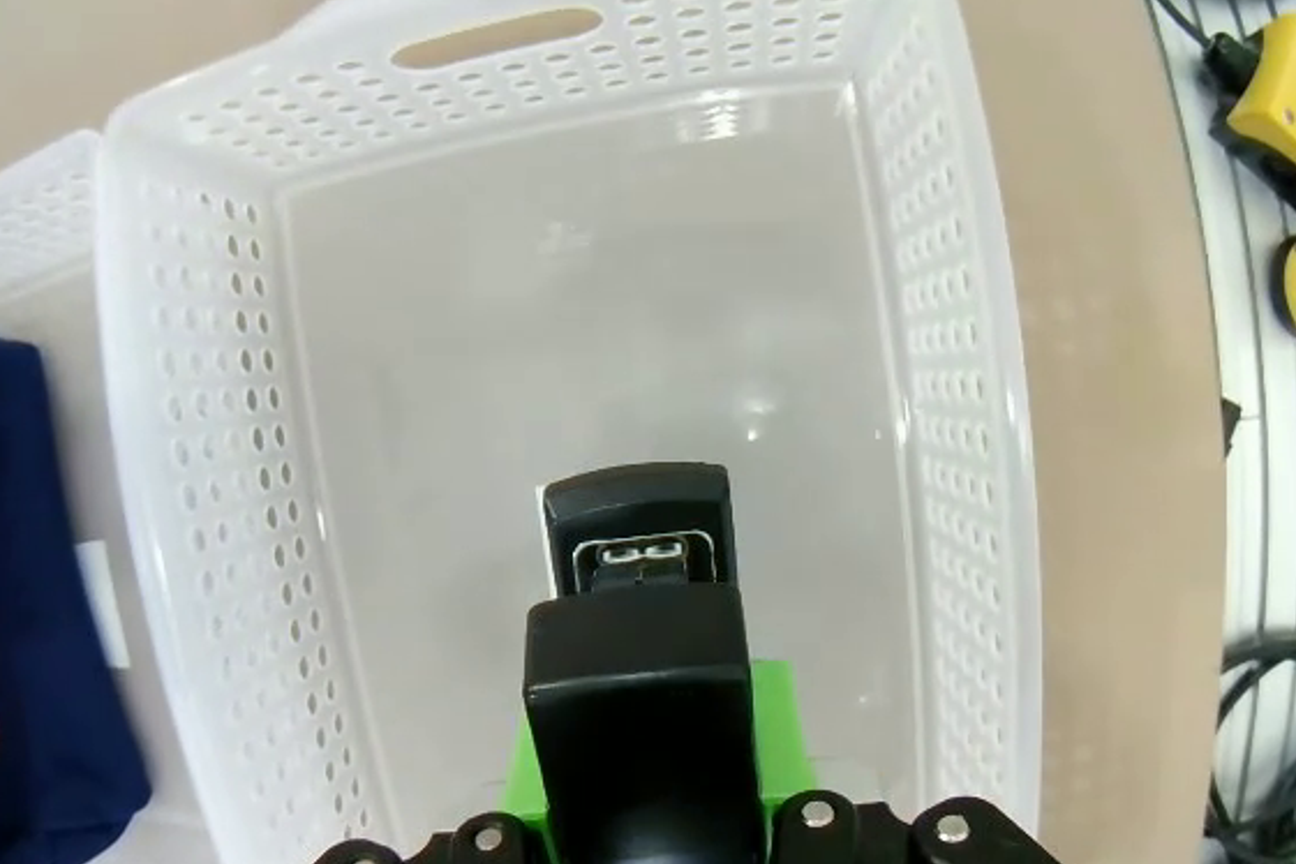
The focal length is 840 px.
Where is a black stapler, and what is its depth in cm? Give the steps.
Pixel: (638, 687)
Endpoints: (536, 751), (754, 729)
Span in the image = √((754 − 536)² + (751 − 729)²) = 219 px
Physical span ≈ 2.6 cm
Distance from the camera = focal length × physical span / span in the image = 840 × 2.6 / 219 = 10.0 cm
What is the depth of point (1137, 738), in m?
0.238
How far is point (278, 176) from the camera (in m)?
0.240
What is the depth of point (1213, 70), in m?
0.298
